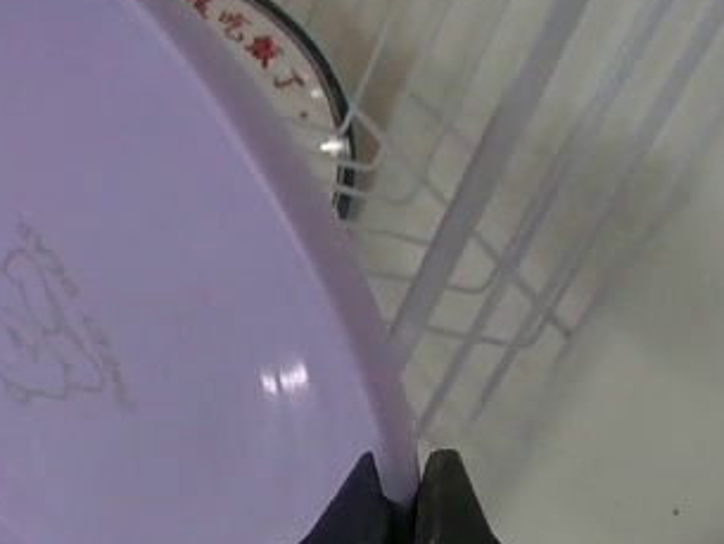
I'm trying to tell which is farther from the camera, the surface at (542, 200) or the surface at (195, 217).
surface at (542, 200)
I'm trying to tell which is farther from the camera, the surface at (466, 39) or the surface at (639, 39).
surface at (466, 39)
I'm trying to tell which is farther from the camera, the surface at (369, 119) or the surface at (694, 419).
surface at (369, 119)
Is distance camera to the surface at (530, 193) smaller than 70 cm? Yes or no?
yes
